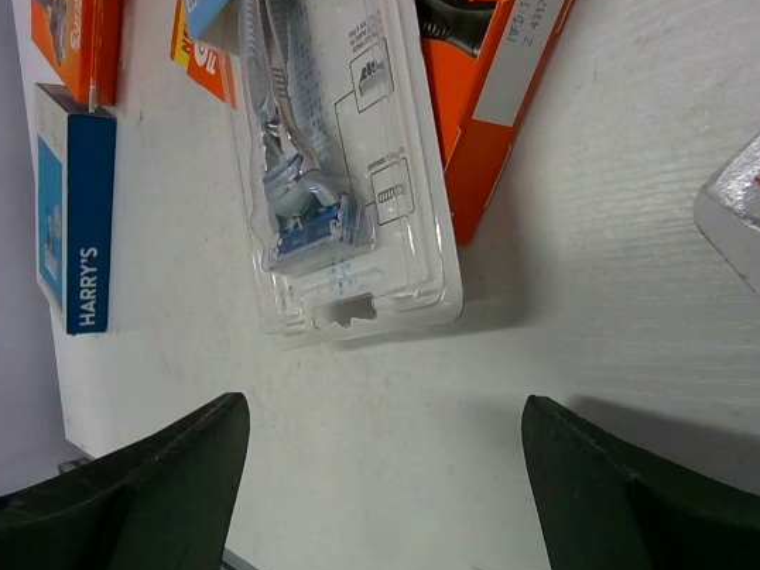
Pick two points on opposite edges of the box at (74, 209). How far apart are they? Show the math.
Real size: about 19.3 cm
Endpoints: (74, 100), (76, 333)
Apparent size = sqrt((76 - 74)^2 + (333 - 100)^2) = 233 px
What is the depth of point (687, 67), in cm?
12.1
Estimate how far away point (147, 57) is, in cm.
36.2
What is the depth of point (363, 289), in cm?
17.4
